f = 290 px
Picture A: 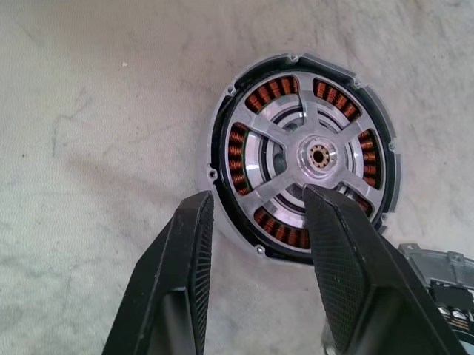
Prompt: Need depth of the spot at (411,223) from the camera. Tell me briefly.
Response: 16.1 cm, roughly.

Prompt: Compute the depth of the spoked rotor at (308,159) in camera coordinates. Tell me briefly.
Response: 12.0 cm, roughly.

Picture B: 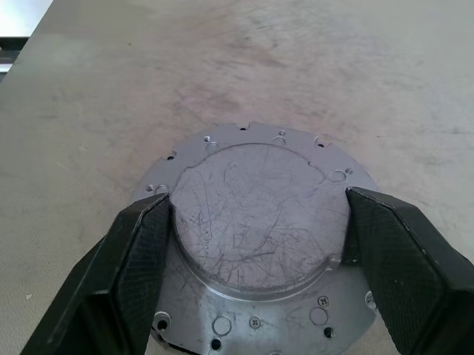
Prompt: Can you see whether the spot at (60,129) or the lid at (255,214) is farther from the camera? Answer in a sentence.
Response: That's the spot at (60,129).

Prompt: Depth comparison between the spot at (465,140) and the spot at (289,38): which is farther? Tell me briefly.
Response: Looks like the spot at (289,38).

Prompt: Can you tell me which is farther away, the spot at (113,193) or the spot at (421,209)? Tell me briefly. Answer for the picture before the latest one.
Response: the spot at (421,209)

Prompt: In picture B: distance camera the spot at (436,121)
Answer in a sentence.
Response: It's about 17.3 cm away.

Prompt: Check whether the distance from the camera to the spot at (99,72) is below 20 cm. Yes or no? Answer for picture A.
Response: yes

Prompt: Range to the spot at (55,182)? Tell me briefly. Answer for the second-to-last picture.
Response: Close to 11.1 cm.

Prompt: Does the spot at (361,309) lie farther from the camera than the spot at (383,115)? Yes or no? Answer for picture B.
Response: no

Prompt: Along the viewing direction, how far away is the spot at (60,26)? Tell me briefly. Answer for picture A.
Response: About 11.5 cm.

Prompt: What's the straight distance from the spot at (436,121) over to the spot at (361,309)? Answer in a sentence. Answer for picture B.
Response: I'd say 14.2 cm.

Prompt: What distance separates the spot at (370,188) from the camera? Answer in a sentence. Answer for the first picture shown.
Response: The spot at (370,188) sits about 12.7 cm away.

